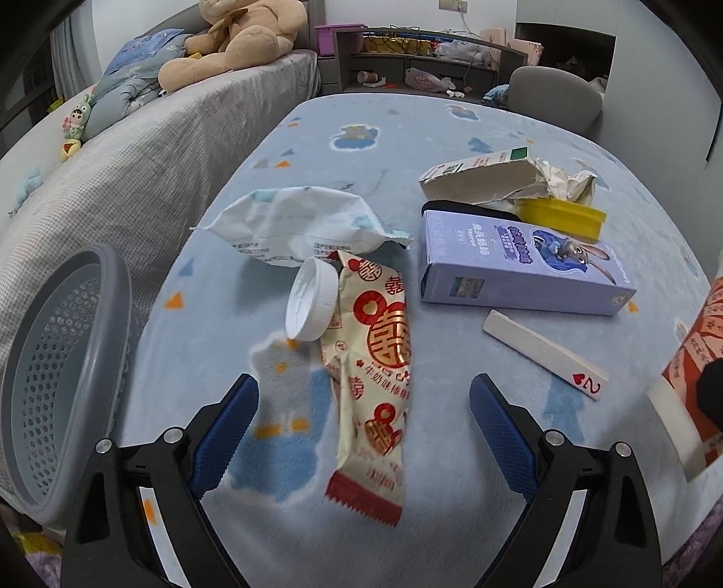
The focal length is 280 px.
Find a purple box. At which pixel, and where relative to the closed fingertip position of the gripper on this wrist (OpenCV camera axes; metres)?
[520,267], offset (0.079, -0.055, -0.007)

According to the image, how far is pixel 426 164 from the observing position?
0.24 m

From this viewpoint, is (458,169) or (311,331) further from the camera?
(458,169)

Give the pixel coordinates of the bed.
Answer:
(136, 172)

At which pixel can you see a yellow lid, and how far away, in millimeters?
(561, 217), 137 millimeters

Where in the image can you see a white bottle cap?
(312, 301)

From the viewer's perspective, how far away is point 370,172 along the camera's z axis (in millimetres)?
229

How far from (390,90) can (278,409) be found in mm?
1295

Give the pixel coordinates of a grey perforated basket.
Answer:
[59,371]

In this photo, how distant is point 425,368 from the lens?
0.426ft

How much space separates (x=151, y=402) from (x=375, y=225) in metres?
0.15

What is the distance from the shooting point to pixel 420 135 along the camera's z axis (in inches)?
11.15

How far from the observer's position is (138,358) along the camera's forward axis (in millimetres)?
133

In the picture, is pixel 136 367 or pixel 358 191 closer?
pixel 136 367

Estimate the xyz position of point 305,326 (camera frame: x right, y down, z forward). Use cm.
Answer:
(-2.5, 0.8, 11.6)

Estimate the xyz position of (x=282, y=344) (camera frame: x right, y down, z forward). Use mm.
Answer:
(-42, 19, 139)

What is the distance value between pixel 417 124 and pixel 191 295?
0.34 metres

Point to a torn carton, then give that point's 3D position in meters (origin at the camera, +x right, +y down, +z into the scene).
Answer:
(475, 179), at (0.071, -0.081, 0.152)

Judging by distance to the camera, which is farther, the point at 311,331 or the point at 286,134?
the point at 286,134

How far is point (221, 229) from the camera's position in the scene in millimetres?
119

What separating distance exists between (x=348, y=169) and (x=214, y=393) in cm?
21.2

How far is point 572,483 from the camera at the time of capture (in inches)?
1.76

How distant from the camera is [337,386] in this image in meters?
0.12
